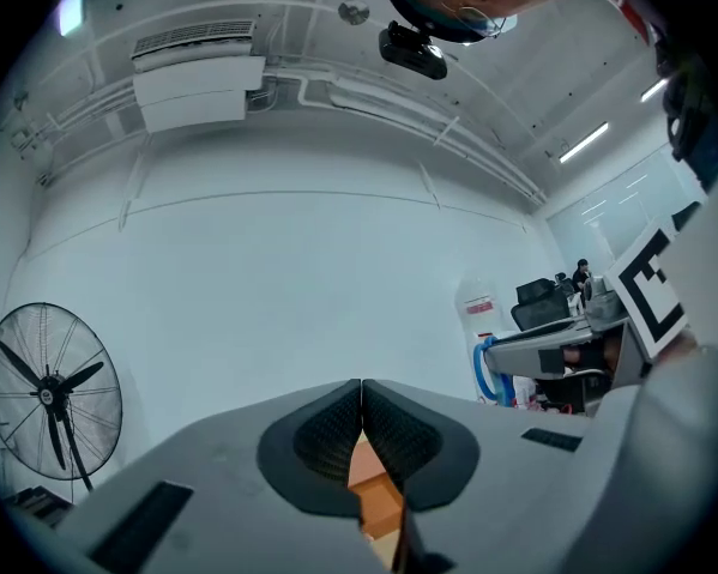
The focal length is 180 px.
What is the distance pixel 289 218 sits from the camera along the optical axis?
3.312ft

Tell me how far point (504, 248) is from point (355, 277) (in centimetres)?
212.1

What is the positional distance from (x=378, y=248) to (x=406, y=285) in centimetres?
30.5

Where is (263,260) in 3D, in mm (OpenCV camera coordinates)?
(-499, -140, 874)

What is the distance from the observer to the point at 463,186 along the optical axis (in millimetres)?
2063

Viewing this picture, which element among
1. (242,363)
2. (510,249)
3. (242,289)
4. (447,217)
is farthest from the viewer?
(510,249)

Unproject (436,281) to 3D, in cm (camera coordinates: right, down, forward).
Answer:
(56.9, -4.5, 126.3)

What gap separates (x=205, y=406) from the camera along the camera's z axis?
55.7 cm

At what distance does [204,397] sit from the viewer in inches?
22.44

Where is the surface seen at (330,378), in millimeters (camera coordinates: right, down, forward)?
(-138, 438, 805)

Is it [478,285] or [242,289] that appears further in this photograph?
[478,285]

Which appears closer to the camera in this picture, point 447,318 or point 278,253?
point 278,253

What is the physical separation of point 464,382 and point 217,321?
1.526 meters

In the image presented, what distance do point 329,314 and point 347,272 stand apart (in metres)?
0.266

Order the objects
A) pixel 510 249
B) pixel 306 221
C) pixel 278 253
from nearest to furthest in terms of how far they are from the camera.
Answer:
pixel 278 253 < pixel 306 221 < pixel 510 249

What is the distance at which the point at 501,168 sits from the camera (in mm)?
1902

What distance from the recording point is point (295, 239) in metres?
0.979

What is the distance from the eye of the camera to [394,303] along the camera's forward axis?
1.070 metres

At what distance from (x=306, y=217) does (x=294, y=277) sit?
0.406m

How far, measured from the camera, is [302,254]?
37.96 inches

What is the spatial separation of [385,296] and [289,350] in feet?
1.983

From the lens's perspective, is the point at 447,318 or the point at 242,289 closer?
the point at 242,289

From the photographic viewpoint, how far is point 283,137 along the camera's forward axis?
124.5 centimetres
